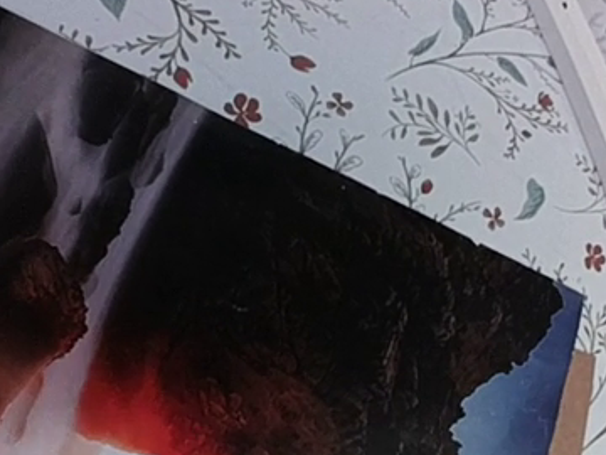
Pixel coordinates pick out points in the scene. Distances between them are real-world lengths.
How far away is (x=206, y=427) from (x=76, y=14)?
18.5 centimetres

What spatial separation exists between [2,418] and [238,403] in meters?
0.090

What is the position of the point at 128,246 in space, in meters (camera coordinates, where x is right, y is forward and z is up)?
(-0.067, 0.215, -0.007)

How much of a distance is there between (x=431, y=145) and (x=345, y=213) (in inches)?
2.38

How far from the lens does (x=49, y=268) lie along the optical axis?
0.204 metres

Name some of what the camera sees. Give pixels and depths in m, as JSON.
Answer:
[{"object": "brown backing board", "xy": [568, 423], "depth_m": 0.246}]

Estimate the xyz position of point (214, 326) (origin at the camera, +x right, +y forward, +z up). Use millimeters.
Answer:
(-34, 216, -37)

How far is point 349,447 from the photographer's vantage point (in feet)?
0.708

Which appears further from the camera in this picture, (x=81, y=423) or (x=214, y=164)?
(x=214, y=164)

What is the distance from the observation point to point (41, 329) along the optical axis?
0.197 meters

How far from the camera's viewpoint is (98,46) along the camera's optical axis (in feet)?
0.773

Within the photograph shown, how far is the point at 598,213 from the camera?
291mm

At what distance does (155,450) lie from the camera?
197mm

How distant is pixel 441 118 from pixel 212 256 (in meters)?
0.134

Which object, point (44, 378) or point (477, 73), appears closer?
point (44, 378)

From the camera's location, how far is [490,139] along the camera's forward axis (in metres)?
0.281

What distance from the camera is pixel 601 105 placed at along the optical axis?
0.297 metres

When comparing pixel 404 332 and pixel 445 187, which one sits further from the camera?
pixel 445 187
